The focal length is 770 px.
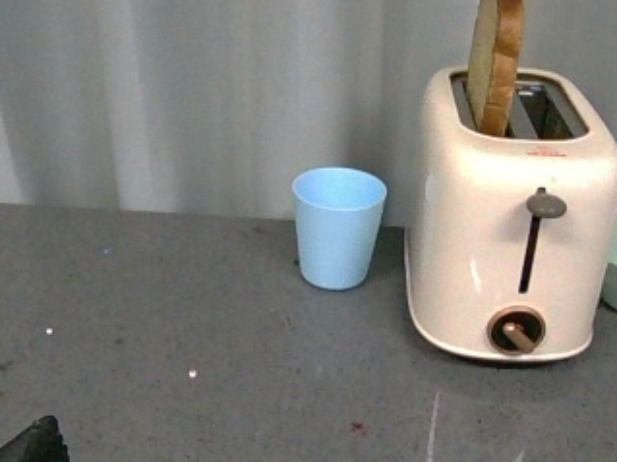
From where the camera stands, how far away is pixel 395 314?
63.0 centimetres

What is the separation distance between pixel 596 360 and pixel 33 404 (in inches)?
16.21

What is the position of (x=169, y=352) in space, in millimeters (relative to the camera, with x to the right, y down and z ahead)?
(-104, 92, 574)

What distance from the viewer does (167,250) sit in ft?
2.345

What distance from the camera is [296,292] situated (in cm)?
65.3

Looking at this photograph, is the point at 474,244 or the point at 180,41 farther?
the point at 180,41

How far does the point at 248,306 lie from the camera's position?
2.073 feet

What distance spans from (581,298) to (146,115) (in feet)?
1.352

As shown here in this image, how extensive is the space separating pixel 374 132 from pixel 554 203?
0.971ft

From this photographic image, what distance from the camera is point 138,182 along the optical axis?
2.500ft

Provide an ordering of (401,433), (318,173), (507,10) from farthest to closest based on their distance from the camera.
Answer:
(318,173) → (507,10) → (401,433)

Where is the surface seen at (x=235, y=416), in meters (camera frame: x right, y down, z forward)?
(-0.049, 0.125, 0.512)

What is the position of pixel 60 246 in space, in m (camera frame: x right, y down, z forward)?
(-0.228, 0.015, 0.712)

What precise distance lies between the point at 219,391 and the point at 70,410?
10.1cm

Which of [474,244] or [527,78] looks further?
[527,78]

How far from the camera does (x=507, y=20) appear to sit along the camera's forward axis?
21.46 inches

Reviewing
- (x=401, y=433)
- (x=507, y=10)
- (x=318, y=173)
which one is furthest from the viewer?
(x=318, y=173)

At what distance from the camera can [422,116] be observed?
0.604 m

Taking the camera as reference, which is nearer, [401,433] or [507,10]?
[401,433]

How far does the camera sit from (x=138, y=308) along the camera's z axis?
62.6cm

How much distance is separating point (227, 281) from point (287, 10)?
23.6 centimetres

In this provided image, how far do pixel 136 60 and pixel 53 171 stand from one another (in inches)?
6.65

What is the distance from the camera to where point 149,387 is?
53.6cm
